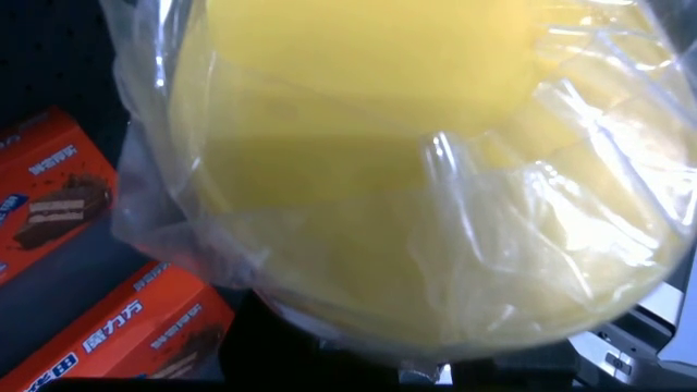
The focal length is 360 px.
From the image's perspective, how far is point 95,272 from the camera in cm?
32.3

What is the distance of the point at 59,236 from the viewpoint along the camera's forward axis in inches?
12.76

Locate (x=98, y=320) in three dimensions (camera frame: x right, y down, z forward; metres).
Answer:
(-0.141, 0.068, 0.198)

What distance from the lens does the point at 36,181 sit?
282mm

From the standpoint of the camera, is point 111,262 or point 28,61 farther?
point 111,262

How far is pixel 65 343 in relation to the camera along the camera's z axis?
191mm

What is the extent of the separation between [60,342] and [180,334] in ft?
0.198

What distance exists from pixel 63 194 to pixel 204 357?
0.616 feet

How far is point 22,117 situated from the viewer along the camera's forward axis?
28.5 cm

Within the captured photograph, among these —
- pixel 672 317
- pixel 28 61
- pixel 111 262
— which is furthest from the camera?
pixel 672 317

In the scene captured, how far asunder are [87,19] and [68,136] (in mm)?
98

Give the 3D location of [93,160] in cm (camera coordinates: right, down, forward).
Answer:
(-22.3, -3.4, 30.8)

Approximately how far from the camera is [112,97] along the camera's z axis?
1.104 ft

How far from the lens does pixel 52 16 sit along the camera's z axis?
0.270m

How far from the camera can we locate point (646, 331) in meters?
0.438

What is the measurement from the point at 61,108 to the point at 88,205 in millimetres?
88

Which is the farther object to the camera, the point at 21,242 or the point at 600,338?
the point at 600,338

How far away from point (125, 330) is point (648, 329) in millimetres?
559

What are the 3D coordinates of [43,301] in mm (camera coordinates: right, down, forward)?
(-265, 88, 306)

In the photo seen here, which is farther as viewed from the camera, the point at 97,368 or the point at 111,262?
the point at 111,262

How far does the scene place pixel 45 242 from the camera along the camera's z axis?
12.48 inches

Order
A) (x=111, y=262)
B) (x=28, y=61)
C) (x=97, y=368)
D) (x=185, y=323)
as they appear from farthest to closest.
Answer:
(x=111, y=262) > (x=28, y=61) > (x=185, y=323) > (x=97, y=368)

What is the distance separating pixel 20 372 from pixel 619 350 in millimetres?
569
